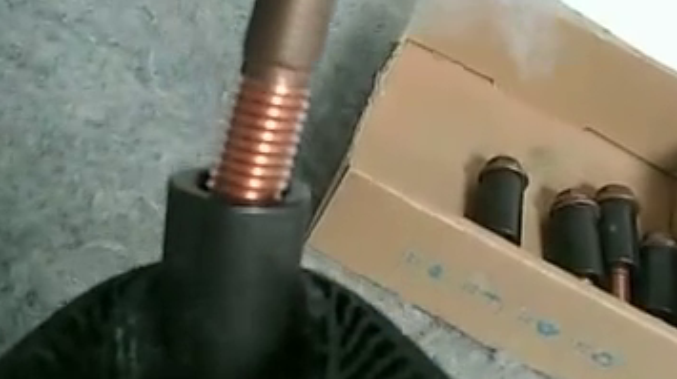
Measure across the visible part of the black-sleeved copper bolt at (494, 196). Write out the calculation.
Physical size ≈ 2.0 cm
Opposite edges: (474, 193), (521, 202)
Size in pixels = √((521 - 474)² + (202 - 193)²) = 48 px
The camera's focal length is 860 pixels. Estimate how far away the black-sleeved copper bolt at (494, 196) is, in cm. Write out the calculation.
Distance from the camera = focal length × physical size / size in pixels = 860 × 2.0 / 48 = 35.8 cm
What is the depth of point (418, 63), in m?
0.43
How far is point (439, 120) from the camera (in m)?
0.40
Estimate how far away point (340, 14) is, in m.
0.44
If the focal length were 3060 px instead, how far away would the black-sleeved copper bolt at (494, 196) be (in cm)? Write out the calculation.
Distance from the camera = focal length × physical size / size in pixels = 3060 × 2.0 / 48 = 127.5 cm
